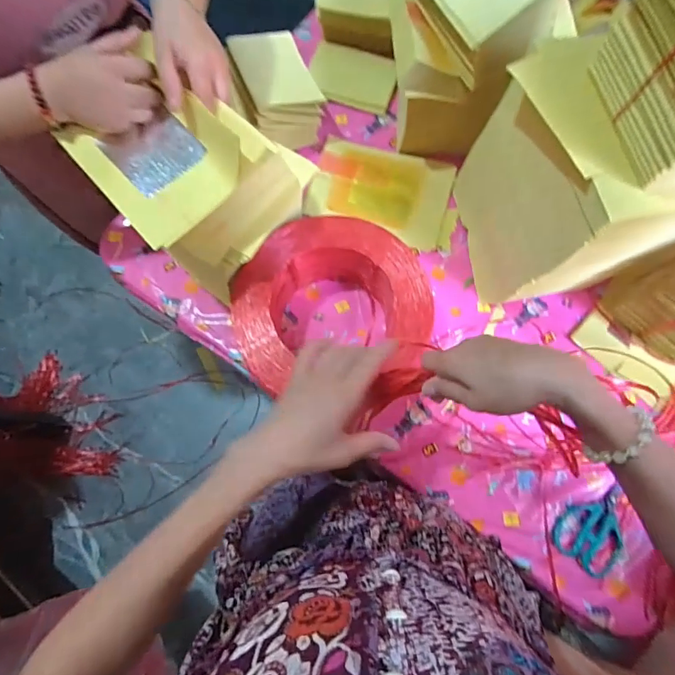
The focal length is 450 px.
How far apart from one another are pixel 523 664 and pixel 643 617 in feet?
1.62

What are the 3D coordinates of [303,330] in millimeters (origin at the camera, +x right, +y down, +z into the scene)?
(-53, -11, 705)

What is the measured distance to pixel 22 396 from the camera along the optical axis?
1397 millimetres

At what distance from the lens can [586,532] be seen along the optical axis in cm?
60.9

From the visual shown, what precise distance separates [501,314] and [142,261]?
1.912 feet

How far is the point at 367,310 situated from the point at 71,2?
0.55m

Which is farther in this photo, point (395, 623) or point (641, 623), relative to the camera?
point (641, 623)

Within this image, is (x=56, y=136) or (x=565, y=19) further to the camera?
(x=565, y=19)

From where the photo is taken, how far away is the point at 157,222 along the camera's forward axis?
1.579ft

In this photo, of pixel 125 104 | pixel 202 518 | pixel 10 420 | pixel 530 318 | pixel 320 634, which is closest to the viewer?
pixel 320 634

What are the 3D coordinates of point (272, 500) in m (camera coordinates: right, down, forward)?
(-0.085, 0.212, 0.592)

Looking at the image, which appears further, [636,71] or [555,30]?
[555,30]

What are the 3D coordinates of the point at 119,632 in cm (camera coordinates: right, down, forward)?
(-15.4, 20.8, 32.5)

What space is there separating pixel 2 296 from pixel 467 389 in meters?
1.67

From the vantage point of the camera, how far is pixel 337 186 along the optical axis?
75.7 centimetres

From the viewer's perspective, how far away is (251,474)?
373 millimetres

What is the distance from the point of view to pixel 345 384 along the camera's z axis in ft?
1.32

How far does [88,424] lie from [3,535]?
33.3cm

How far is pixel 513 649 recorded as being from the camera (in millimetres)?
247

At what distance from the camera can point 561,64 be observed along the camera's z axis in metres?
0.47

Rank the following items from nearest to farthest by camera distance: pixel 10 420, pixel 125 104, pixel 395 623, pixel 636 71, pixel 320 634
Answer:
1. pixel 320 634
2. pixel 395 623
3. pixel 636 71
4. pixel 125 104
5. pixel 10 420

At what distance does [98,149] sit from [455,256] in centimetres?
52.1

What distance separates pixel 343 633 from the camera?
0.24 m
